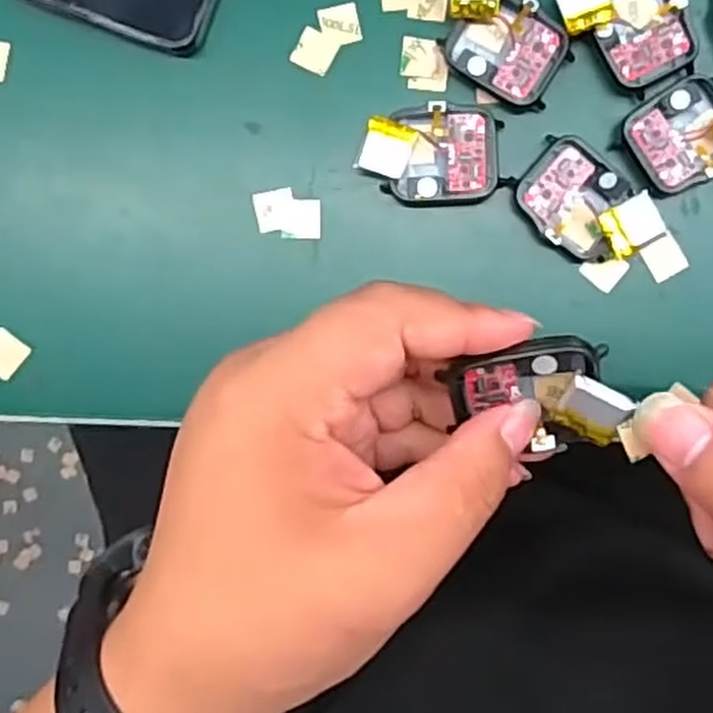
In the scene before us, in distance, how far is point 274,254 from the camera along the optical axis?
0.327 metres

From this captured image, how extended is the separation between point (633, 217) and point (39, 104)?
0.239m

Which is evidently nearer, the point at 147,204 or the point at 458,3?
the point at 458,3

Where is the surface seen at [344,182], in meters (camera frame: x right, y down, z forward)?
(-0.004, -0.070, 0.321)

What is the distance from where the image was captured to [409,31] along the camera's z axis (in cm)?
31.3

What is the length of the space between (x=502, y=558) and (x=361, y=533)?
0.627 ft

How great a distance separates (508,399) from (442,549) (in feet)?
0.159

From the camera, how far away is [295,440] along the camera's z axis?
20.1 centimetres

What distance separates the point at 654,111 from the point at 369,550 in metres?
0.206

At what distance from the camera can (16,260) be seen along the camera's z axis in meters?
0.338

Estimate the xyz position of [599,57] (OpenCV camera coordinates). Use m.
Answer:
(0.097, -0.119, 0.300)

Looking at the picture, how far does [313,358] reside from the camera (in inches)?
8.01

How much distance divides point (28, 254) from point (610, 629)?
284mm

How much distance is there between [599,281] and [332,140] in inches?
4.80

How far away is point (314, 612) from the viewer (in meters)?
0.205

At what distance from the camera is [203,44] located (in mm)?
318

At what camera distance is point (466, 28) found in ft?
1.008

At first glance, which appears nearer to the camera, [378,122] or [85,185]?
[378,122]

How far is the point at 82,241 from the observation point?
336 millimetres

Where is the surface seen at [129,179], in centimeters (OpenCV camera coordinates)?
(-8.9, -7.2, 33.2)
